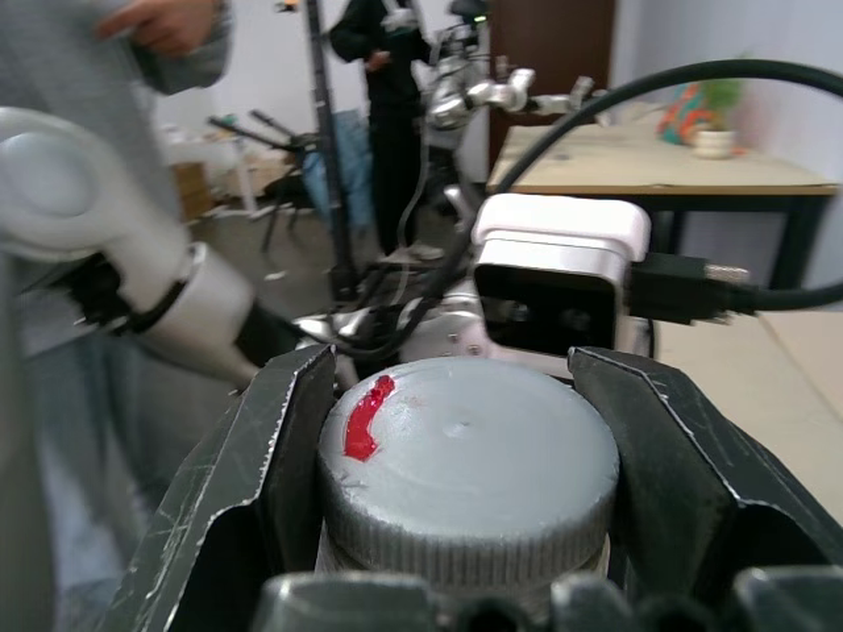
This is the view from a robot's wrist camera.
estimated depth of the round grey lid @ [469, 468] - 7.3 cm.
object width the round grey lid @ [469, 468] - 4.2 cm.
